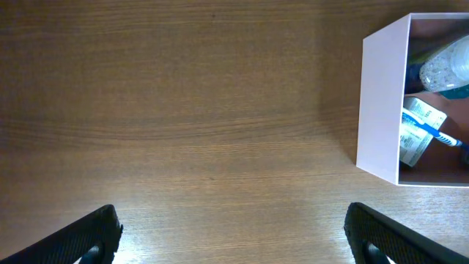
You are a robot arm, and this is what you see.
<question>Looking down from my wrist, is the box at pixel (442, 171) off to my left? (yes/no)</question>
<answer>No.</answer>
<question>Tell me whether the toothbrush is left or right of the end effector.</question>
<answer>right</answer>
<question>fingertips to the box, forward component along the gripper's pointing direction only? Use millimetres. Leave out the unit.</question>
<answer>211</answer>
<question>Would the gripper still be short of the toothbrush after advancing 400 mm in the direction it points? (yes/no)</question>
<answer>No.</answer>
